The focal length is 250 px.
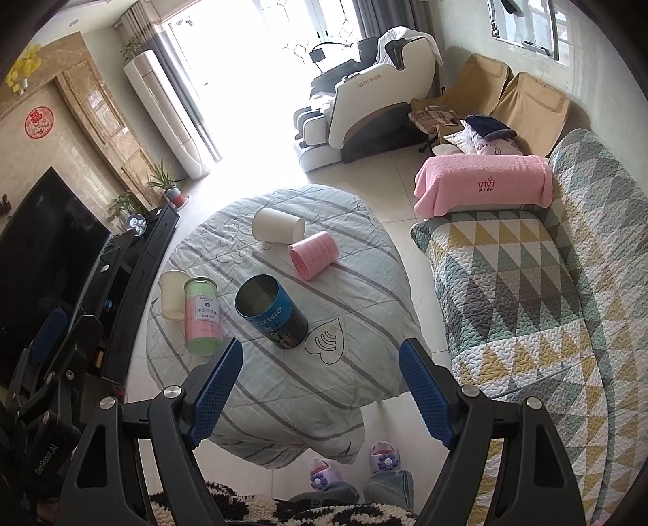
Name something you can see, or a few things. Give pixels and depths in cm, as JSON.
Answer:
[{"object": "pink cup", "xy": [313, 255], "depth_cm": 39.8}, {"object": "quilted sofa", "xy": [527, 291], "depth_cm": 62.0}, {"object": "blue tin", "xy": [270, 310], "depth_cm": 29.3}, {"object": "white cup", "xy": [278, 225], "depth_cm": 45.9}, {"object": "striped cloth", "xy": [365, 259], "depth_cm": 42.8}, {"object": "pink towel", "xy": [484, 184], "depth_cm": 72.0}]

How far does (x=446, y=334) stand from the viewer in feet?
2.555

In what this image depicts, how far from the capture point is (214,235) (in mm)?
582

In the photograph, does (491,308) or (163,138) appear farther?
(163,138)

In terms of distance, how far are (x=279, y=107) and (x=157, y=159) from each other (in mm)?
1595

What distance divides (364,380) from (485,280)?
1.984 feet

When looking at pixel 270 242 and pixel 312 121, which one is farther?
pixel 312 121

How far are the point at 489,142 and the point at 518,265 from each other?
65.8 cm

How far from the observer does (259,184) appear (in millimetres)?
2014

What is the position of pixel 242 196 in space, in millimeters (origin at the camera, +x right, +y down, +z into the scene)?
(-649, -686, 1970)

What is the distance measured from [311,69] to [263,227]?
8.666 ft

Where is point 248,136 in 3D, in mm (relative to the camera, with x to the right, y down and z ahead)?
(-935, -1860, 2816)

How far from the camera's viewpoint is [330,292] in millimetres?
408

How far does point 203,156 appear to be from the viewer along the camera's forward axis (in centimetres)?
236.3

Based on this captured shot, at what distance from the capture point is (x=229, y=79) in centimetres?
216.0

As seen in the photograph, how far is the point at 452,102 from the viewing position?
1361mm

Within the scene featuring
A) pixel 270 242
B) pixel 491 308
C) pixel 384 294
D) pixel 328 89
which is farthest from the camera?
pixel 328 89

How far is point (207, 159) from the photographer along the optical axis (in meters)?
2.432
